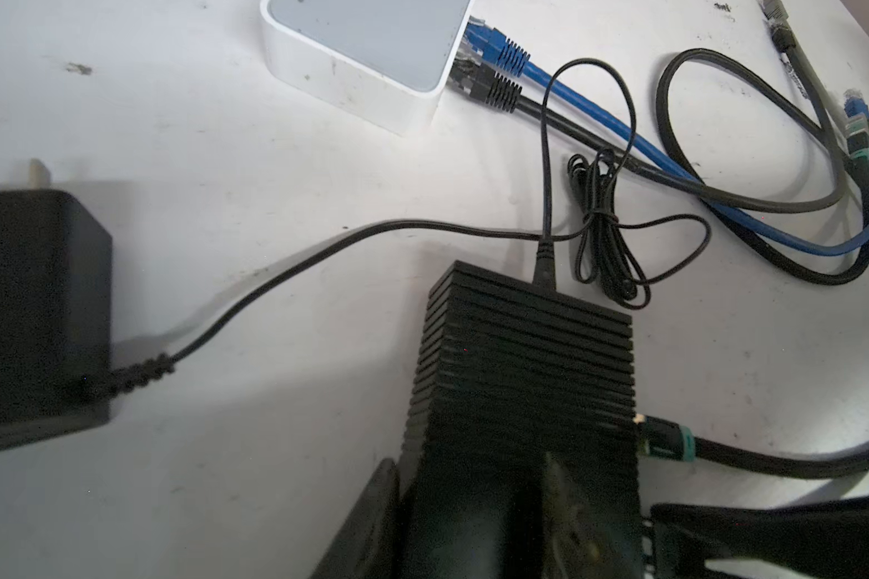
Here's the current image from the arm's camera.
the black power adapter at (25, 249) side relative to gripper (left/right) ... Left
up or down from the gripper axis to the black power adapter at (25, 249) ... Up
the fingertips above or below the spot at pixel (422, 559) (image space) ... Above
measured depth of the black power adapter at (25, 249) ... 0.08m
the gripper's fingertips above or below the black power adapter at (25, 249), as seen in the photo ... Below
